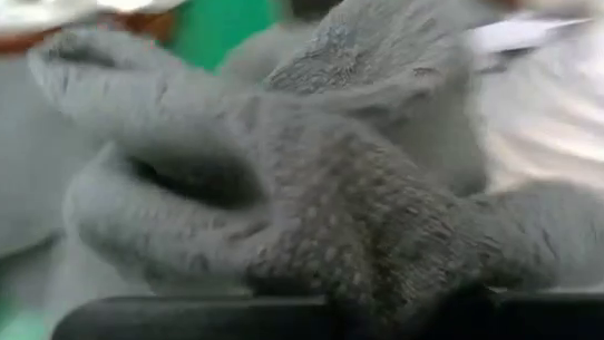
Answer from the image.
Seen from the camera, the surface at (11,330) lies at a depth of 0.241 m.
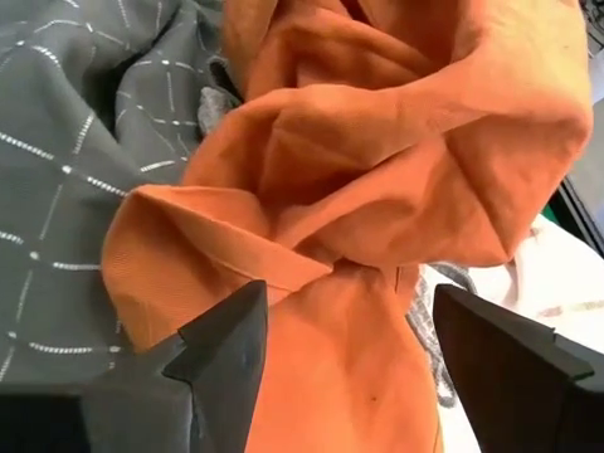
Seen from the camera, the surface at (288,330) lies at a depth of 0.176 m.
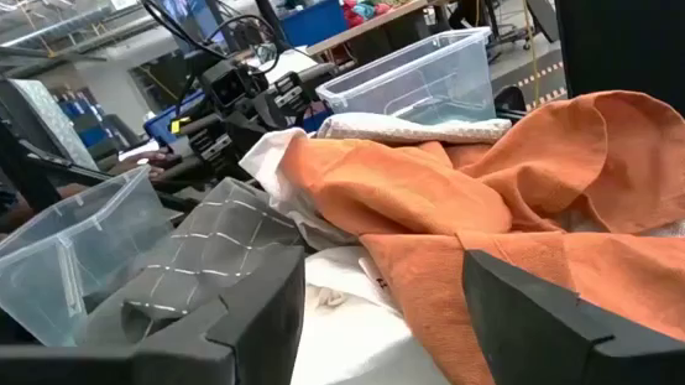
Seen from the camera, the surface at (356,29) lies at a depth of 2.715 m.
